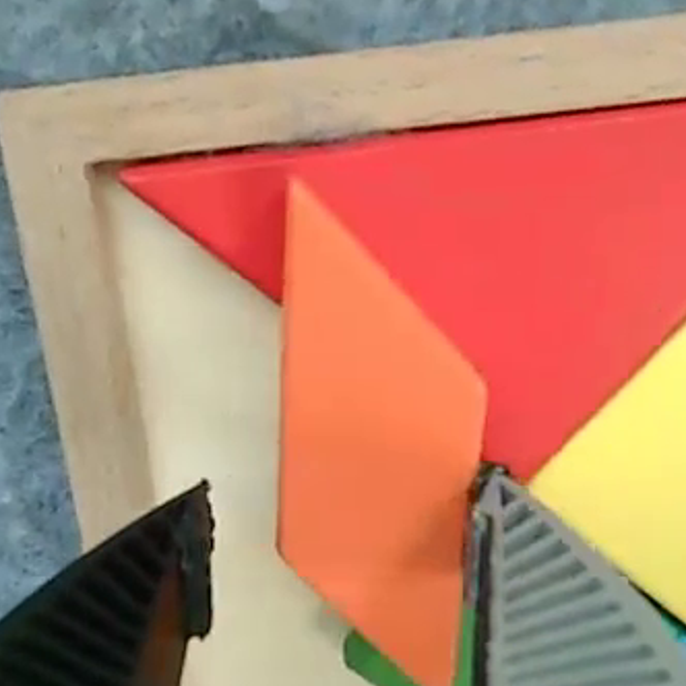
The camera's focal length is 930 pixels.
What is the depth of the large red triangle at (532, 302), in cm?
12.3
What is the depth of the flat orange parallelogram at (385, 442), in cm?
12.4
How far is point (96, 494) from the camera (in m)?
0.13
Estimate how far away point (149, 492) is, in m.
0.14
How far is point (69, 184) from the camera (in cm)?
11.8
